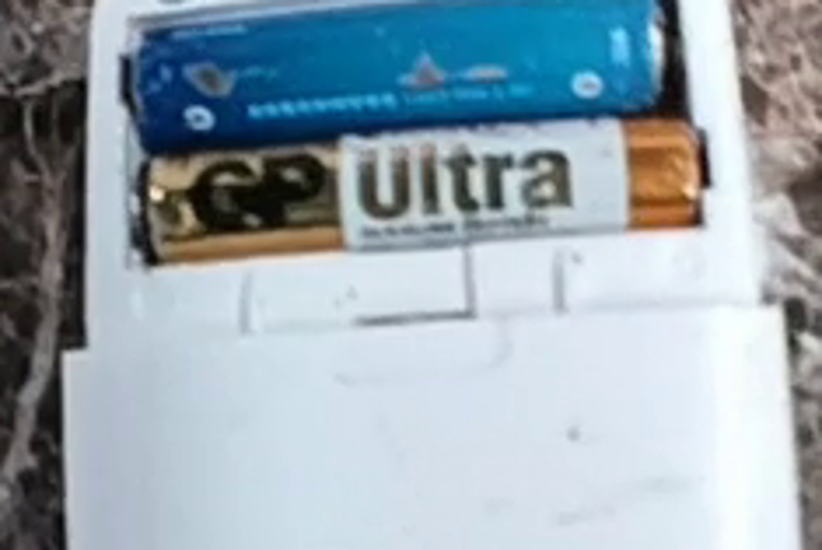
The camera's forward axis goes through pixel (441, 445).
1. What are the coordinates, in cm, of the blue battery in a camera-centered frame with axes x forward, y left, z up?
(9.2, 1.2, 2.9)
